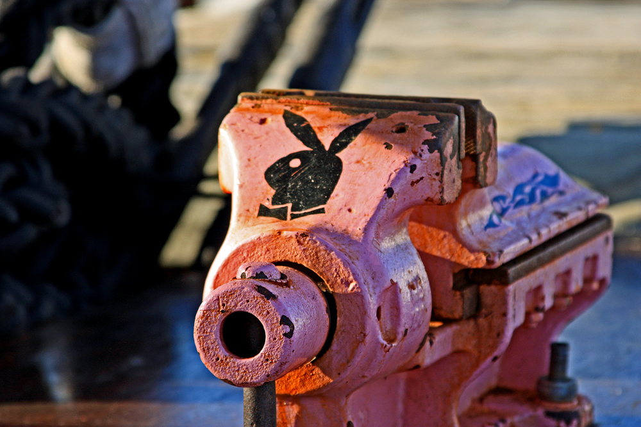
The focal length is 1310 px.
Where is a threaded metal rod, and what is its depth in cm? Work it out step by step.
Position in the image: (558, 361)
Endpoints: (556, 379), (560, 342)
Apparent size = sqrt((560 - 556)^2 + (379 - 342)^2) = 37 px
Real size ≈ 2.6 cm
Depth = focal length * real size / apparent size = 1310 * 2.6 / 37 = 92.1 cm
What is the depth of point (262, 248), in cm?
73.8
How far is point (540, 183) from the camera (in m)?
0.919
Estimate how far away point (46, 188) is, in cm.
122.4
